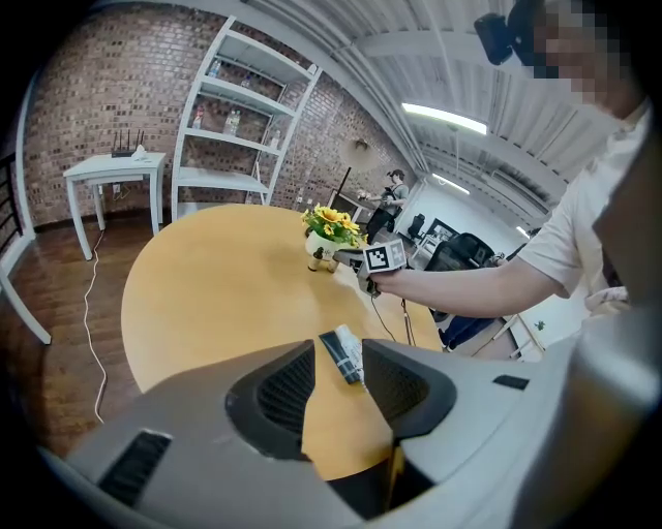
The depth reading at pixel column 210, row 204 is 166 centimetres.
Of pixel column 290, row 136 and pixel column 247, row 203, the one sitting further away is pixel column 247, row 203.
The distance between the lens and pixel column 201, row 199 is 156 centimetres.
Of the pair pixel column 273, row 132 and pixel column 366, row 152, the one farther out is pixel column 273, row 132.
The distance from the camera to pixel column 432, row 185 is 470 centimetres.
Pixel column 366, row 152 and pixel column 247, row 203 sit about 208 centimetres from each other.
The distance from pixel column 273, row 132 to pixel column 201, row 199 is 129 centimetres.
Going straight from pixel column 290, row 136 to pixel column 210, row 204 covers 133 centimetres.
